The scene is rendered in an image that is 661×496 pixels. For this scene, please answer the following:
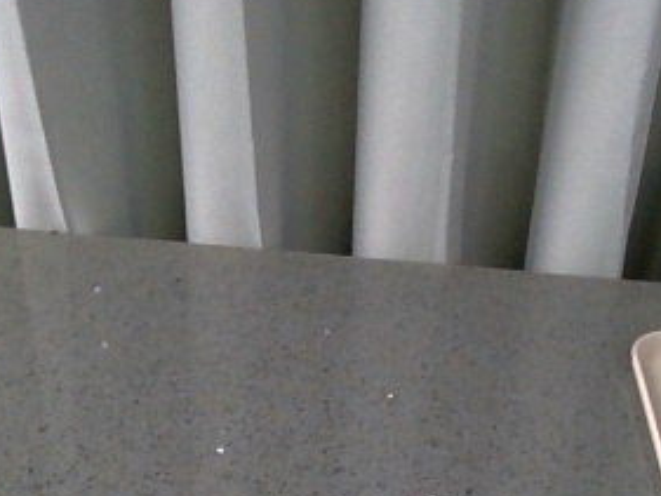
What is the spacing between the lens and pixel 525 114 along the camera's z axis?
67.9 centimetres

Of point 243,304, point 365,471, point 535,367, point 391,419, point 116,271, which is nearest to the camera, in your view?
point 365,471

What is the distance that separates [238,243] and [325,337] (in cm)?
14.8

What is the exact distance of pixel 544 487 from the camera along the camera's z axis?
470mm

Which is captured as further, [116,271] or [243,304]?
[116,271]

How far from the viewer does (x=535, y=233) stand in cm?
71.4

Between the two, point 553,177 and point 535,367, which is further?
point 553,177

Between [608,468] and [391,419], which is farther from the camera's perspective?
[391,419]

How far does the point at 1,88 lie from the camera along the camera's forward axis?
26.28 inches

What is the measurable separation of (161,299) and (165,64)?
0.577ft

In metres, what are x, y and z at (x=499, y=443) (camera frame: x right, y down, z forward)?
(0.092, 0.106, 0.502)

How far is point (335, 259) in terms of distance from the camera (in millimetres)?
708

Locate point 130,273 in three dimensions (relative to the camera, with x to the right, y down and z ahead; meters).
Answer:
(-0.144, 0.020, 0.677)

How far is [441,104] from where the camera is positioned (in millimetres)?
641

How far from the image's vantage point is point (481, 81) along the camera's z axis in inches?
25.75

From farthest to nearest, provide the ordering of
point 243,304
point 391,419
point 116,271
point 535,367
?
point 116,271, point 243,304, point 535,367, point 391,419

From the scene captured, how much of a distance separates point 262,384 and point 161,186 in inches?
9.99

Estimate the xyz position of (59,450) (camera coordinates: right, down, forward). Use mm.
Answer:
(-143, 107, 484)

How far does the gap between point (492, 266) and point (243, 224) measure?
19.5cm

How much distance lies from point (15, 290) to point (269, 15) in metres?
0.255

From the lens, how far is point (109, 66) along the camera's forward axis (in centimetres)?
68.8

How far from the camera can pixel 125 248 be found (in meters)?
0.714

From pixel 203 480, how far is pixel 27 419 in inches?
4.50
